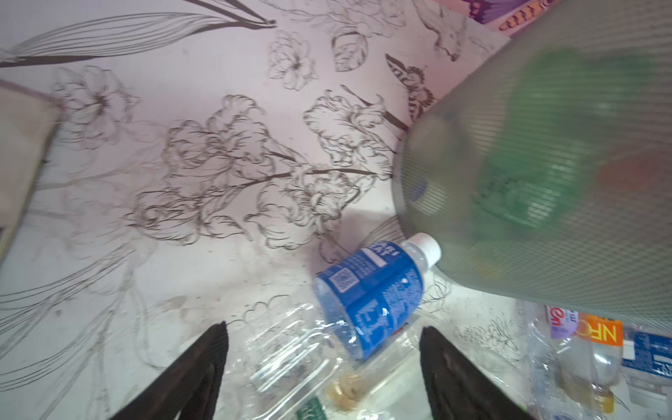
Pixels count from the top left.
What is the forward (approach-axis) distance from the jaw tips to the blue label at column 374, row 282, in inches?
2.7 in.
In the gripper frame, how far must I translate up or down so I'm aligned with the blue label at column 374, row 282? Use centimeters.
3.8 cm down.
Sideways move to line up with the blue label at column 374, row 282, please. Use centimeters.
3.7 cm right.
